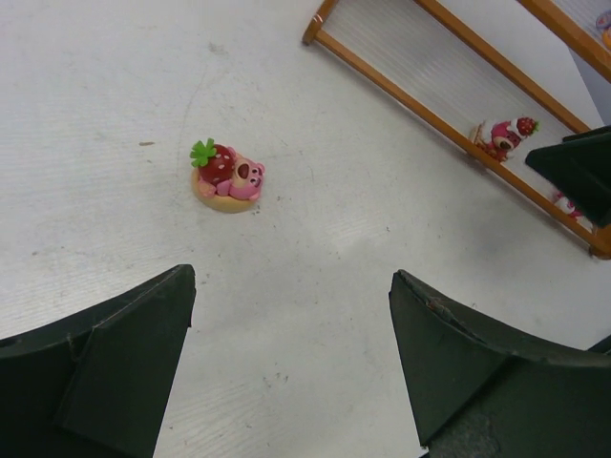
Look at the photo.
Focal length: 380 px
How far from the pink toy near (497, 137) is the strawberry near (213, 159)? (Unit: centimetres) 33.8 centimetres
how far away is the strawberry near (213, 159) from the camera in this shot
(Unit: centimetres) 28.9 centimetres
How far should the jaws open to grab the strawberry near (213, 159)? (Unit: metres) 0.035 metres
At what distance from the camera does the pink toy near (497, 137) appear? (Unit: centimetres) 43.8 centimetres
